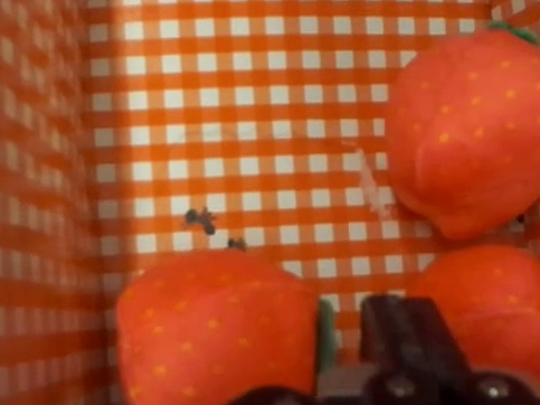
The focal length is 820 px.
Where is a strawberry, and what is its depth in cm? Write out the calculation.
Position in the image: (219, 309)
Edges: (119, 362), (319, 300)
Apparent size = √((319 − 119)² + (362 − 300)²) = 209 px
Physical size ≈ 5.2 cm
Distance = focal length × physical size / apparent size = 820 × 5.2 / 209 = 20.4 cm
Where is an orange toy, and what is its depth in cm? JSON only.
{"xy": [492, 111], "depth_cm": 20.5}
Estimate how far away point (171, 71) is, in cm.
24.0
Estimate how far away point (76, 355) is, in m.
0.197
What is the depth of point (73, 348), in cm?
19.4
